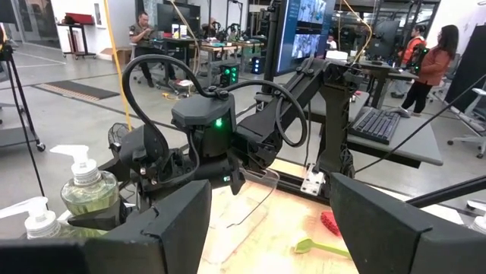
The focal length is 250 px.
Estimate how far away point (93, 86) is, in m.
4.291
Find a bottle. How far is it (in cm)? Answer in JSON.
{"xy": [89, 190], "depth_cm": 31.9}
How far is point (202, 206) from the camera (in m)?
0.090
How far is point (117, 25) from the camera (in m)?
5.223
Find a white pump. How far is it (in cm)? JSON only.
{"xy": [42, 227], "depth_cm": 26.2}
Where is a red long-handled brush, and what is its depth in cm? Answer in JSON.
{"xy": [326, 221], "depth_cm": 61.8}
